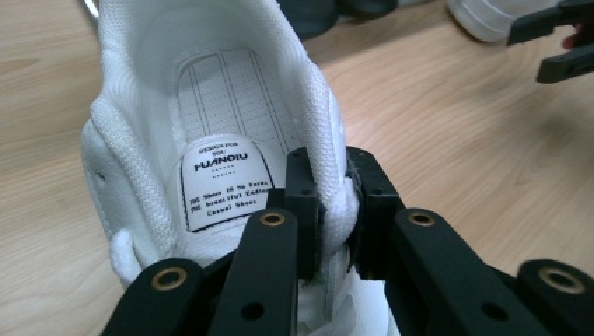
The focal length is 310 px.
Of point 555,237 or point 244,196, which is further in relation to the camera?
point 555,237

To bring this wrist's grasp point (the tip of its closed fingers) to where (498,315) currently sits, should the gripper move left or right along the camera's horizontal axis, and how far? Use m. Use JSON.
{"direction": "right", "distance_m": 0.022}

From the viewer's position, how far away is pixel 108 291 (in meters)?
0.172

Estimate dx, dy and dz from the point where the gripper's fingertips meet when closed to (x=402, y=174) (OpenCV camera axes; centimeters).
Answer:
(8.3, 0.3, 15.5)

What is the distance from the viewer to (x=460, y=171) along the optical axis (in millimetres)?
287

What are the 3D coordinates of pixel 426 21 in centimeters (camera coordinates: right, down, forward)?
(16.0, -18.1, 37.3)

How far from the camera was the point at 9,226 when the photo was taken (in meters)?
0.171

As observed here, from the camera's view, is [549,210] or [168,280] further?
[549,210]

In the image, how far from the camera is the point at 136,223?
0.092m

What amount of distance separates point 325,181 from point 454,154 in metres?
0.257

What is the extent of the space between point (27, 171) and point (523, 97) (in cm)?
48.5

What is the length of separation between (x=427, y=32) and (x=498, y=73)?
0.101 m

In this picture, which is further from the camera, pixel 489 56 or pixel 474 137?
pixel 489 56

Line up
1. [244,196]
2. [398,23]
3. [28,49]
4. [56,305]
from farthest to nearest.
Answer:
[398,23]
[28,49]
[56,305]
[244,196]

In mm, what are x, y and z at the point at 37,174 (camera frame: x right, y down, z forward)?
(-160, 4, 185)

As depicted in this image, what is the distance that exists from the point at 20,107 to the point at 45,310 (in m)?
0.131

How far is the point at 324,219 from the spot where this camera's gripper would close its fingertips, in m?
0.032

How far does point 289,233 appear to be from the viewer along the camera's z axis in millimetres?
68

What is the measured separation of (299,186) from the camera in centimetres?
8.2

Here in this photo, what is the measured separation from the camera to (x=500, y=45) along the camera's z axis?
401mm

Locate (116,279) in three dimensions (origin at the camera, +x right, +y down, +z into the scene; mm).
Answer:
(-105, 65, 175)

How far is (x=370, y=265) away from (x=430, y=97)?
0.281 metres

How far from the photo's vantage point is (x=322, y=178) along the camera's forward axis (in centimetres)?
8.4

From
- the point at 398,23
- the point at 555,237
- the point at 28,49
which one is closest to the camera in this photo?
the point at 28,49

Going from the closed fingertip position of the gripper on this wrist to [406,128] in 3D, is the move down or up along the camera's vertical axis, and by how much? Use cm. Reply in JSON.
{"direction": "up", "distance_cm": 4.0}

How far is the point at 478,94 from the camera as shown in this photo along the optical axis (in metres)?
0.344

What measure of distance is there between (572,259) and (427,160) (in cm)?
16.6
